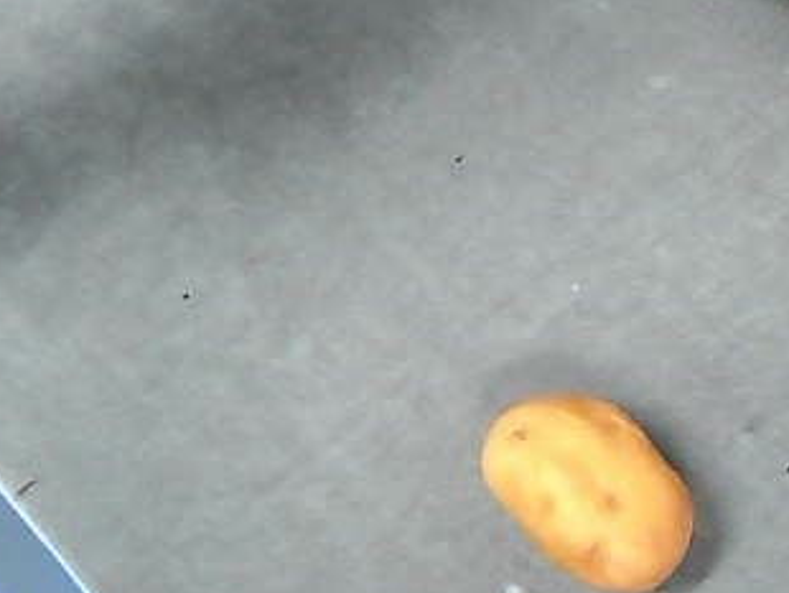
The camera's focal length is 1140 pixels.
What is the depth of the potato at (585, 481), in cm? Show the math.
Real size ≈ 8.8 cm
Opposite edges: (520, 405), (667, 577)
Size in pixels = √((667 − 520)² + (577 − 405)²) = 226 px
Distance from the camera = focal length × real size ÷ size in pixels = 1140 × 8.8 ÷ 226 = 44.4 cm
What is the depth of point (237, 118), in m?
0.56
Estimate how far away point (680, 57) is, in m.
0.57
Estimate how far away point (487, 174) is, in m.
0.55
